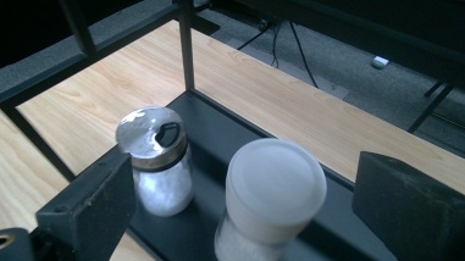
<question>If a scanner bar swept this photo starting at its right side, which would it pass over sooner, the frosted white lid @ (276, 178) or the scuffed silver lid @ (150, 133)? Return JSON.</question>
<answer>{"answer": "the frosted white lid"}</answer>
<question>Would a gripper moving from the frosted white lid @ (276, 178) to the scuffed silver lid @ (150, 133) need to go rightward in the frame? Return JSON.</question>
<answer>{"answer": "no"}</answer>
